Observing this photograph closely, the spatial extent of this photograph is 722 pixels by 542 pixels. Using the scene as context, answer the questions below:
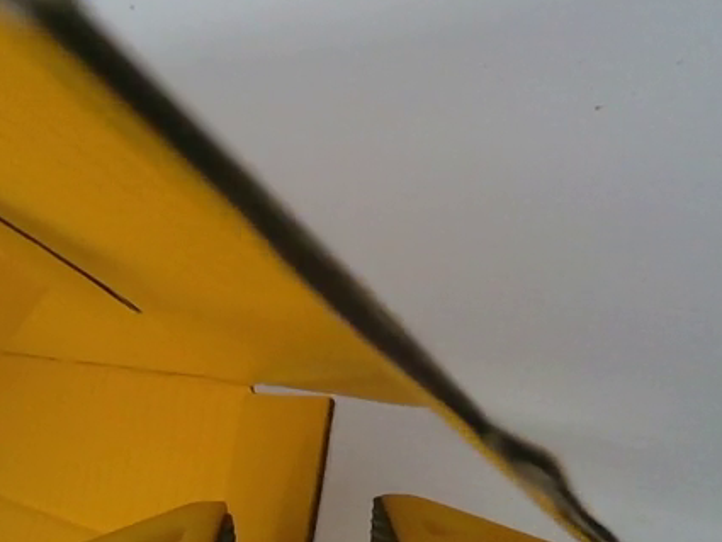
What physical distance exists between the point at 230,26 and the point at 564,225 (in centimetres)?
17.5

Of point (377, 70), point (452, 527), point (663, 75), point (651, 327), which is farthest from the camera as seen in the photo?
point (377, 70)

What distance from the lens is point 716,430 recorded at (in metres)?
0.18

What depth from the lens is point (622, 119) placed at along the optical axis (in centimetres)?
22.3

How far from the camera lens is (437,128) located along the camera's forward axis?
0.24 meters

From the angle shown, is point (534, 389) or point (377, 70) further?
point (377, 70)

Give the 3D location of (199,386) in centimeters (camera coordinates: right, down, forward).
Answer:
(-5.6, 4.0, 22.4)

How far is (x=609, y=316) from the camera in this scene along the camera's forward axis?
0.20 m

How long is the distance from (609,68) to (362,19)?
0.323 feet

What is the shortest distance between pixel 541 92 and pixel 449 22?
0.05 metres

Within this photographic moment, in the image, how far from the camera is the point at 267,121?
270 mm

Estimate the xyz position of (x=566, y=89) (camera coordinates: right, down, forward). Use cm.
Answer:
(6.9, -6.2, 23.3)

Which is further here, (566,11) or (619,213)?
(566,11)

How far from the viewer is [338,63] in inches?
10.57

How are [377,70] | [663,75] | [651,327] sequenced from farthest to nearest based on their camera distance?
[377,70] > [663,75] > [651,327]

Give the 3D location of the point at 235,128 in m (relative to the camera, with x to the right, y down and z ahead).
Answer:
(-0.053, -0.060, 0.274)

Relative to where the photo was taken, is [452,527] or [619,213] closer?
[452,527]

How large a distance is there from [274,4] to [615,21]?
0.462ft

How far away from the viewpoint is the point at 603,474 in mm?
188

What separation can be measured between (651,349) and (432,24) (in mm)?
145

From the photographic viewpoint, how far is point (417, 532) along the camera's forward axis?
0.08 m

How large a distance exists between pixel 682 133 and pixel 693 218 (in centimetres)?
2.9

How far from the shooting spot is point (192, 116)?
0.28 m
